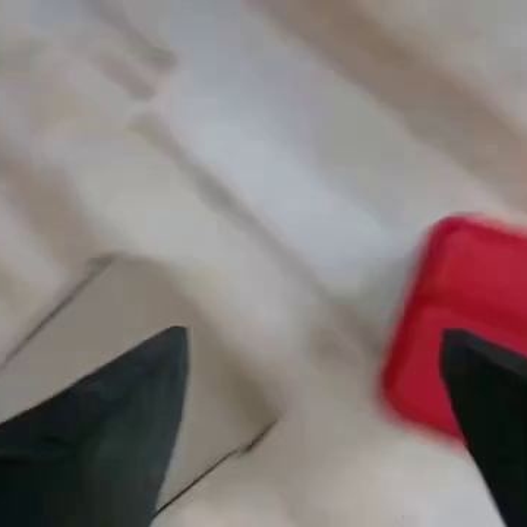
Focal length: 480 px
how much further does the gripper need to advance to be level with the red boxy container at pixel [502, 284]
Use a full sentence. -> Looking down the gripper's axis, the fingertips are behind the red boxy container at pixel [502, 284] by 1 in.
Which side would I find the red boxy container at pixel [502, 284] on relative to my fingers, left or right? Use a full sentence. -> To reach the red boxy container at pixel [502, 284], the hand has to go right.
